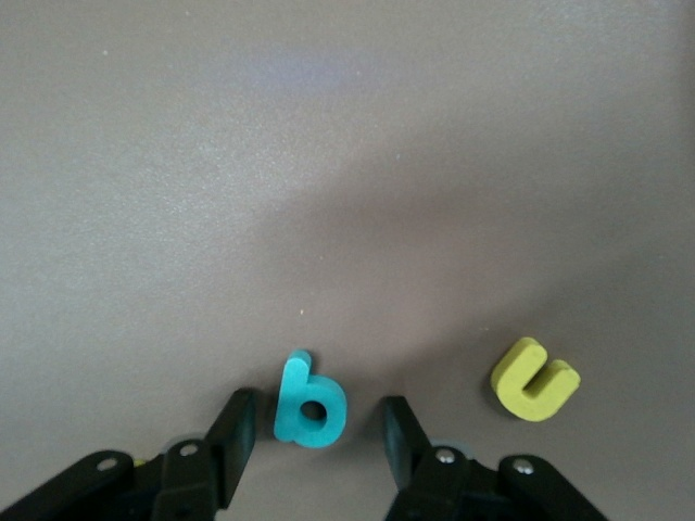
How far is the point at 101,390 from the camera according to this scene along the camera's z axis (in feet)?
0.517

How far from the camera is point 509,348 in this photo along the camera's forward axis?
0.147 m

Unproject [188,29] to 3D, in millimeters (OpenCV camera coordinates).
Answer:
(-53, -77, 137)

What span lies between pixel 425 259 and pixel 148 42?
118 millimetres

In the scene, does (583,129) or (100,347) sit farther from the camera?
(100,347)

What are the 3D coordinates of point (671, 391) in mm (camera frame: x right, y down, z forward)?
(113, 45, 146)

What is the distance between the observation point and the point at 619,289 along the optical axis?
142 mm

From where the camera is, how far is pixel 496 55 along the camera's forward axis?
13.3 centimetres

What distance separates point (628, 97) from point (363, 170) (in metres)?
0.088

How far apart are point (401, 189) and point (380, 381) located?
0.068 meters

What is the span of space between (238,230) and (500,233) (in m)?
0.089

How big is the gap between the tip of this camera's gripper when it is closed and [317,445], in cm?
1.8

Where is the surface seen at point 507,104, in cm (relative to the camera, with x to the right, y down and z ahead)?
(5.1, -5.1, 13.5)

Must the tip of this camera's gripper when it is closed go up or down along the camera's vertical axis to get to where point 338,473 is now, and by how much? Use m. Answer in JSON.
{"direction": "down", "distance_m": 0.020}

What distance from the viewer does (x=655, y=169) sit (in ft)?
0.445

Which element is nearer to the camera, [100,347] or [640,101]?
[640,101]

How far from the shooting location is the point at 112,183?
0.146 metres

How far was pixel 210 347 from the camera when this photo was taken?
0.153 metres

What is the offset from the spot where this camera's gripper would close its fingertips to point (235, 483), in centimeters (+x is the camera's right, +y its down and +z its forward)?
(-2.6, 1.1, -3.1)

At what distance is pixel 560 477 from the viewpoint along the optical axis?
0.103 m

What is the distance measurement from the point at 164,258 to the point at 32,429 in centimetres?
8.9

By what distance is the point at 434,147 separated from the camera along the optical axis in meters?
0.138

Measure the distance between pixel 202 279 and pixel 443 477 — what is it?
0.100 meters

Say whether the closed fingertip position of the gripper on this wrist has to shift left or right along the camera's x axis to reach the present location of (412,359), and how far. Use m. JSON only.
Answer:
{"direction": "right", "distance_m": 0.033}
